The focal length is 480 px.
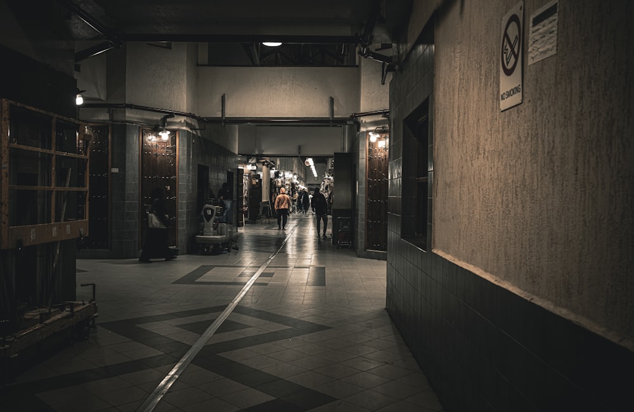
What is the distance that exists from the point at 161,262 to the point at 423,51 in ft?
28.4

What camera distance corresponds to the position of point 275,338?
5.39 metres

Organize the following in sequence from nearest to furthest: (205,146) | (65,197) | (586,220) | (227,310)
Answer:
(586,220), (65,197), (227,310), (205,146)

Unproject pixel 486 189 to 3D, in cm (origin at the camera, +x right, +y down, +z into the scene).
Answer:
(100, -10, 285)

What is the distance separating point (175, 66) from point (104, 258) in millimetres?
5159

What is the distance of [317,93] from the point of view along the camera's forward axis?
44.5 feet

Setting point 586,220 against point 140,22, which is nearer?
point 586,220

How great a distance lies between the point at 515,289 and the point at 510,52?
1.20m

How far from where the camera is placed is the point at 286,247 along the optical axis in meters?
14.4

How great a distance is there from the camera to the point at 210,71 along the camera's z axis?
13609 mm

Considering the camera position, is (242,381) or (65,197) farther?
(65,197)

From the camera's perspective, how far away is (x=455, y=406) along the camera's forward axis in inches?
131

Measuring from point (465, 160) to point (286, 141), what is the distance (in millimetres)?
18490

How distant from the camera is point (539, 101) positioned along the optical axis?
2.14 m

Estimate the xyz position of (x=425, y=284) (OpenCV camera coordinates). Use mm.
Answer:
(980, 706, 4355)

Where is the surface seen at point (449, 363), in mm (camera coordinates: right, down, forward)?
(963, 1148, 3520)

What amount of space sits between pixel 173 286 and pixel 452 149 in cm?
618

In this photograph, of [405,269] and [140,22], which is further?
[140,22]

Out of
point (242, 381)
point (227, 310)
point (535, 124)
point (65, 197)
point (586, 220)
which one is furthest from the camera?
point (227, 310)

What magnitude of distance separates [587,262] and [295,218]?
28592 millimetres

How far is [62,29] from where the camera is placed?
5.81m

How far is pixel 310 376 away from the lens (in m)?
4.30

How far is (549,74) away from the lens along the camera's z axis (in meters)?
2.04
